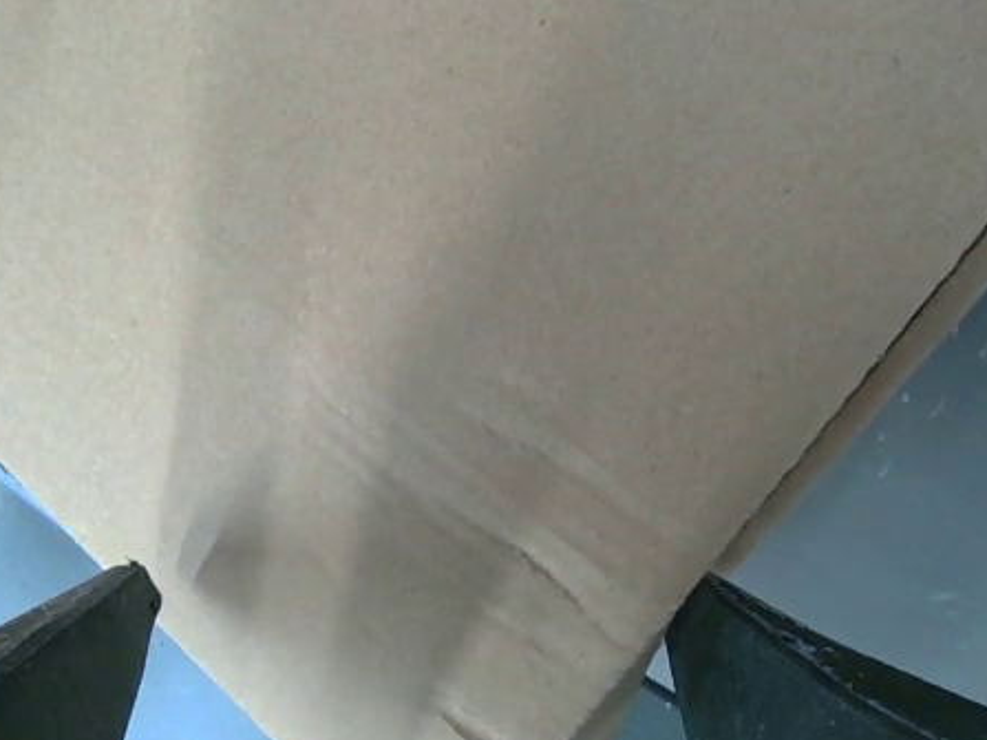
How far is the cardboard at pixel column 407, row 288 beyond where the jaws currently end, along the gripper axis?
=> 22 mm
